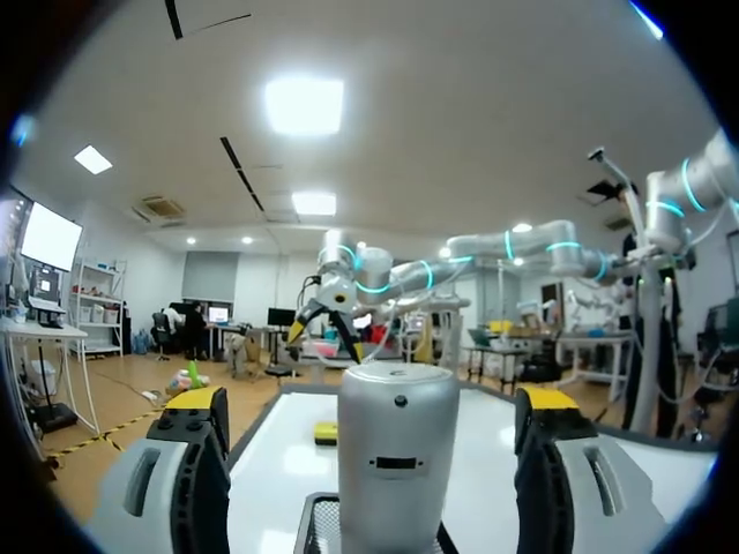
### How far away does point (490, 271) sit from the point where this was shot?
a. 5.29 meters b. 1.79 meters c. 3.08 meters
a

### What's the distance from my viewpoint to point (234, 239)?
a. 4.13 meters b. 6.02 meters
a

### How much distance separates the camera from point (300, 399)?
a. 0.58 meters b. 0.27 meters c. 0.39 meters
a

